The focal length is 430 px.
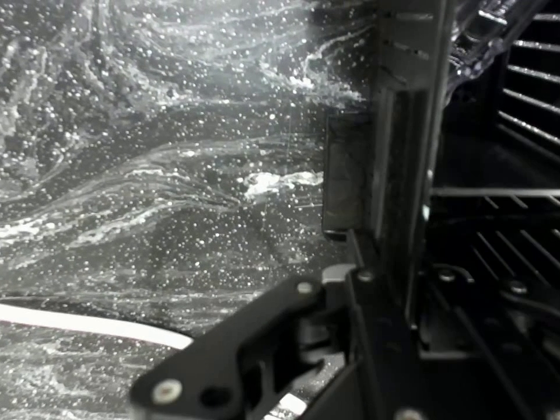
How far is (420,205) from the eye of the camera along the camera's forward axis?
0.386ft

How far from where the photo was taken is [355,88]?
21.6cm

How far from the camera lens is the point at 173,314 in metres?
0.281

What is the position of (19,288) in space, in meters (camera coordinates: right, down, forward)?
(-0.162, 0.049, 0.275)

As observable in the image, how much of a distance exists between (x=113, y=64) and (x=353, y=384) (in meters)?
0.196

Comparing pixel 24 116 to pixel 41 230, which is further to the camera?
pixel 41 230

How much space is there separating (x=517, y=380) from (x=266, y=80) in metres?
0.179

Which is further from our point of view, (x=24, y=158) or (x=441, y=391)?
(x=24, y=158)

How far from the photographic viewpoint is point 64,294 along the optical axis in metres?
0.276

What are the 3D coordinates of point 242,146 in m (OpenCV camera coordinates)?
(-0.020, -0.034, 0.232)

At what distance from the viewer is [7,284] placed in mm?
275

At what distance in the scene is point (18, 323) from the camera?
11.36 inches

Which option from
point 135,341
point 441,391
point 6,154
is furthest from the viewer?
point 135,341

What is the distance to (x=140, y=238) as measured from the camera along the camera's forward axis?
0.257 meters

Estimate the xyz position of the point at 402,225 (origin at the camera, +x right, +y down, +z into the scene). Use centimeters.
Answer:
(3.8, 0.5, 13.1)

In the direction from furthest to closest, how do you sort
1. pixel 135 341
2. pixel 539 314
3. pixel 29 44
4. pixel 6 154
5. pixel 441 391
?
pixel 135 341 > pixel 6 154 > pixel 29 44 > pixel 539 314 > pixel 441 391

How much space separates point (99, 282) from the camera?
0.271m

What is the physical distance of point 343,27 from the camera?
205 mm

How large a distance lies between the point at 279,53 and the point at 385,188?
100 millimetres

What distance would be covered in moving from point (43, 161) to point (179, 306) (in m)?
0.115

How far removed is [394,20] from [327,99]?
0.065 m

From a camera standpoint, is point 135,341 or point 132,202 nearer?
point 132,202

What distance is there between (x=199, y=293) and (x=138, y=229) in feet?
0.180
